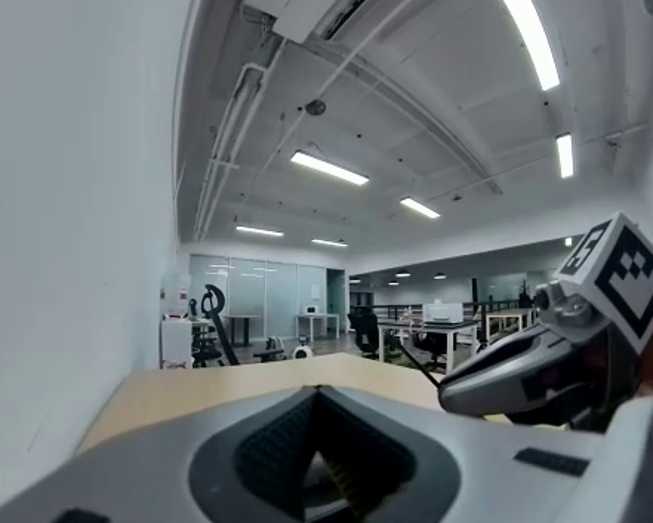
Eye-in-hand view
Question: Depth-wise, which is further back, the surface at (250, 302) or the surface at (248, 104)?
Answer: The surface at (250, 302).

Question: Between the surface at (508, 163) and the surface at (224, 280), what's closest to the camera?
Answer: The surface at (508, 163).

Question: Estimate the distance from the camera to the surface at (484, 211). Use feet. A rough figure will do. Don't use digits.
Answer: Fourteen feet.

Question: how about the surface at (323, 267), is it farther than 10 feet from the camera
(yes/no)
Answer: Yes.

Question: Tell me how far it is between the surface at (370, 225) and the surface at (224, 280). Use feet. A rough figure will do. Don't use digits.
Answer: Twelve feet.

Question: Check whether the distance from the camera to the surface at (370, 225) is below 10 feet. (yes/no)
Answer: No.

